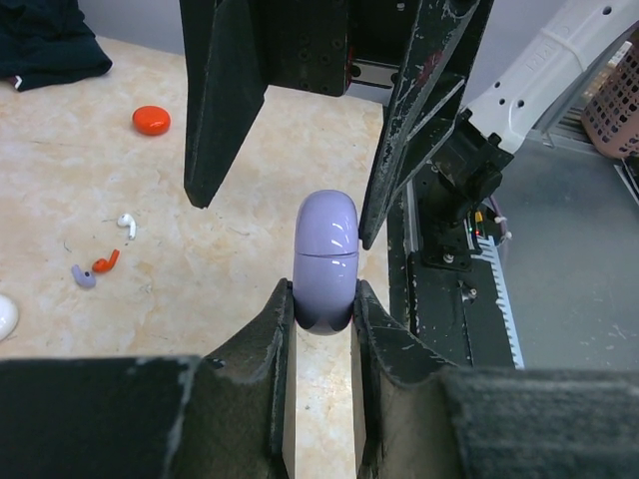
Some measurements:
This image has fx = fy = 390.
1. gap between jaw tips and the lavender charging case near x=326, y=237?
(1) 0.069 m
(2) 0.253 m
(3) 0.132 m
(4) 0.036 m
(4)
